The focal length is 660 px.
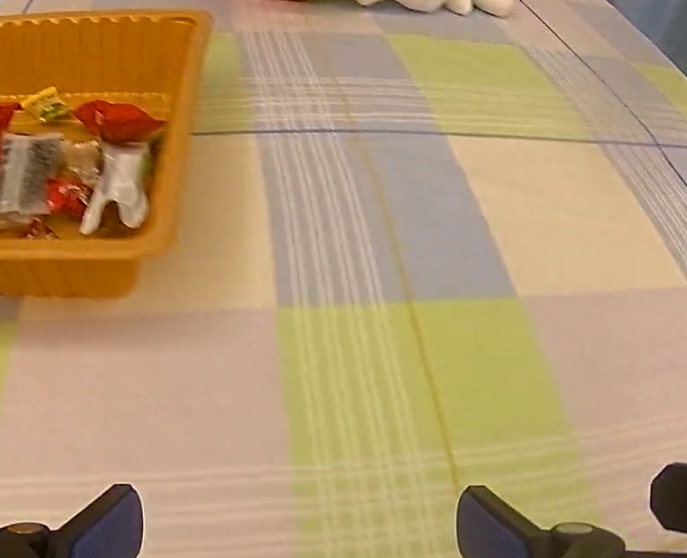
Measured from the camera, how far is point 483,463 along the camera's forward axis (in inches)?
12.28

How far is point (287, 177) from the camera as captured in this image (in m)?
0.450

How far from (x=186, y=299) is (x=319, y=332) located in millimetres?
77

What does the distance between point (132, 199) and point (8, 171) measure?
3.72 inches

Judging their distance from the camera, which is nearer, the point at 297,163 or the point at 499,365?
the point at 499,365

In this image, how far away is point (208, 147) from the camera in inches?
18.35

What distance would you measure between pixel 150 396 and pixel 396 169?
0.250 metres

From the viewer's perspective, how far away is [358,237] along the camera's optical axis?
41.6 centimetres

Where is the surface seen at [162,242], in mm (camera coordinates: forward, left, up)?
(299, 84, 18)

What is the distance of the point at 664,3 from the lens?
3.265ft

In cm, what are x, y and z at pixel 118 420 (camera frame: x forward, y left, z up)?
(30.2, 10.9, -6.8)

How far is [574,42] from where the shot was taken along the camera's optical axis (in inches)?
27.65

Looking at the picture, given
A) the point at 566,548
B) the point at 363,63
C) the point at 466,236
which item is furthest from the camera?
the point at 363,63

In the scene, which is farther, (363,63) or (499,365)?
(363,63)

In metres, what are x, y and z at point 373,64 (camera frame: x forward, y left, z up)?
(0.581, -0.029, 0.197)

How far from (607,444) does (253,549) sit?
195 millimetres

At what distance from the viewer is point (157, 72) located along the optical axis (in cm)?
48.8

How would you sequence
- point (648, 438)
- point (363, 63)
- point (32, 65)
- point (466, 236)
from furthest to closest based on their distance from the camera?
1. point (363, 63)
2. point (32, 65)
3. point (466, 236)
4. point (648, 438)

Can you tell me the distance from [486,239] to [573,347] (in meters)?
0.096

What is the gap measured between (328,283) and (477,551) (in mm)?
270

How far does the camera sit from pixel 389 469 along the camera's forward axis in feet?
0.996

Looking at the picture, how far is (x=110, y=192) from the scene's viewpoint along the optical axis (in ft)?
1.239

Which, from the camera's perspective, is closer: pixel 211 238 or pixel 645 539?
pixel 645 539
